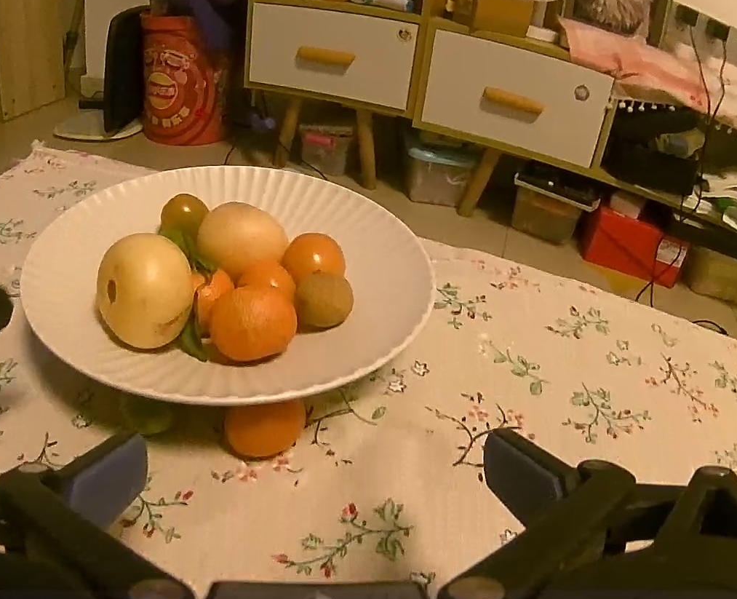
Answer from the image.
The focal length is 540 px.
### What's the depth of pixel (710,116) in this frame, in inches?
approx. 34.0 in

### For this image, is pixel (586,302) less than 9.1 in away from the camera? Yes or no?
no

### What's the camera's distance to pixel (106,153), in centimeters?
approx. 124.2 cm

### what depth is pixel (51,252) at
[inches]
approx. 10.0 in

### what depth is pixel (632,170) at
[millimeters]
approx. 982 mm

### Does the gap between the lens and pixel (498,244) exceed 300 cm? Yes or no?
no

